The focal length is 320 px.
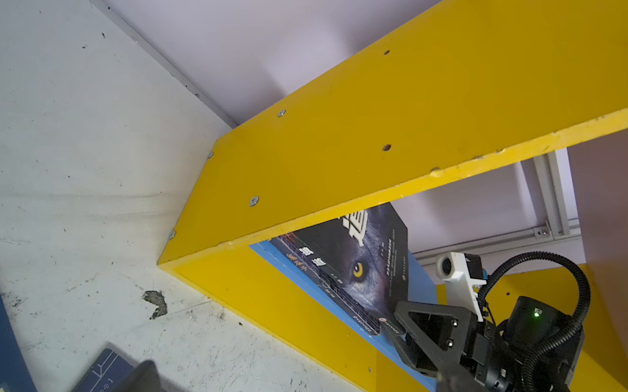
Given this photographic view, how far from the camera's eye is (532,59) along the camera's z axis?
0.643ft

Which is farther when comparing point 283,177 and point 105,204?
point 105,204

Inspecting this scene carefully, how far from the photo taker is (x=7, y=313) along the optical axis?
23.7 cm

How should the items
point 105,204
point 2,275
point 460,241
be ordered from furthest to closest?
point 460,241 → point 105,204 → point 2,275

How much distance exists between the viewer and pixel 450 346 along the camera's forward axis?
340 mm

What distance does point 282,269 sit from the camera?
304mm

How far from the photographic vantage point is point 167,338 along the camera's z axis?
1.085 ft

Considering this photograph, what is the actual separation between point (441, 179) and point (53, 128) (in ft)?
1.14

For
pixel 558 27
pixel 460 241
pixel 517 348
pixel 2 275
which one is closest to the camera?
pixel 558 27

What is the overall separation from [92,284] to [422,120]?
316 millimetres

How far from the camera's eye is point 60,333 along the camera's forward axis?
0.850 ft

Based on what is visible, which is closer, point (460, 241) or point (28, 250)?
point (28, 250)

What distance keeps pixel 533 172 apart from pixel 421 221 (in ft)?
0.80

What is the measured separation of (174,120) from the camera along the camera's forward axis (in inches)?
16.33

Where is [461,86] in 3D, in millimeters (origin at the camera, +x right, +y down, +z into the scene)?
(99, -69, 219)

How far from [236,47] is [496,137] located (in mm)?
374

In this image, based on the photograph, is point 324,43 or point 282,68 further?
point 282,68

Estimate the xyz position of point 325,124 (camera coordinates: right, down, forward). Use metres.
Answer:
(0.010, -0.063, 0.301)

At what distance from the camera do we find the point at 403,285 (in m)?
0.44

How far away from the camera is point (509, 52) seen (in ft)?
0.69

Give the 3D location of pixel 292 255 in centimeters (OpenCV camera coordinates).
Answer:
(-2.1, 5.3, 29.8)

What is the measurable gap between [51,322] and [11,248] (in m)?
0.07

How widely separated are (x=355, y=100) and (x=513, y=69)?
127 mm
